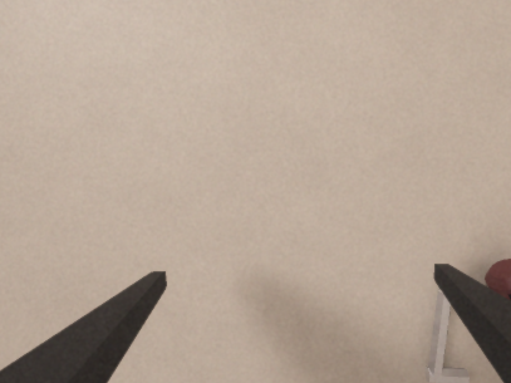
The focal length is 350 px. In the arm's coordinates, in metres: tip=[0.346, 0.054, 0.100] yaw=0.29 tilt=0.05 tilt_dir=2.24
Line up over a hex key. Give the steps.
Hex key: pixel (440, 348)
Where the gripper would land: (301, 238)
Gap right in the picture ≈ 0.058 m
Gap up in the picture ≈ -0.048 m
Picture right, in the arm's axes = (cos(yaw), sin(yaw)) = (cos(0.29), sin(0.29)) = (0.958, 0.286)
Picture up, in the arm's axes = (-sin(yaw), cos(yaw)) = (-0.286, 0.958)
Move = gap right × picture right + gap up × picture up = 0.058 × (0.958, 0.286) + (-0.048) × (-0.286, 0.958) = (0.069, -0.029) m
Goal = tip + move = (0.346, 0.054) + (0.069, -0.029) = (0.415, 0.025) m
Length of the move = √(0.069² + (-0.029)²) = 0.075 m
Lined up already (within 0.02 m)? 0.075 ≥ 0.02, so no
